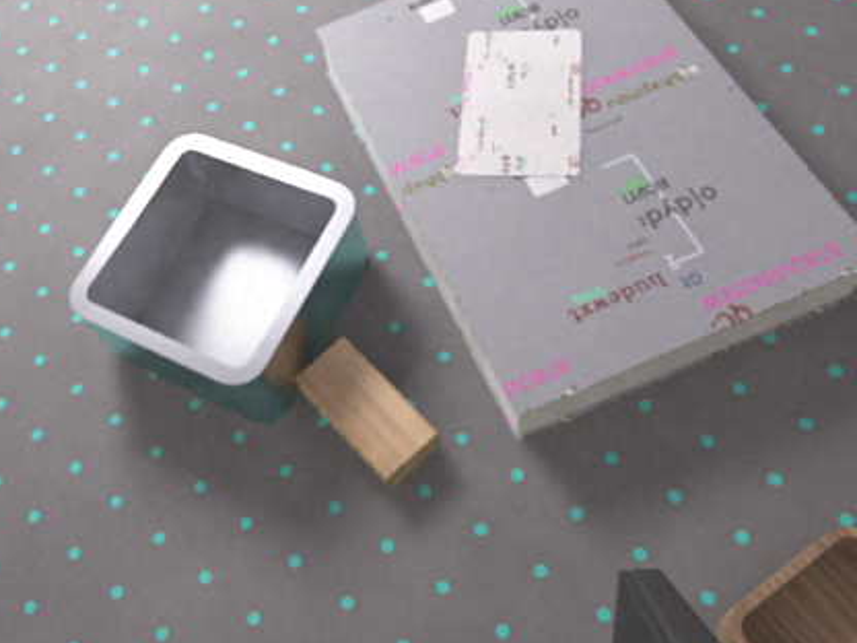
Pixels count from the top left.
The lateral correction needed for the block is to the right.
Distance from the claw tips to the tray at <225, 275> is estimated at 30cm.
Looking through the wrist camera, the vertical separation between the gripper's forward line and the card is 7cm up.
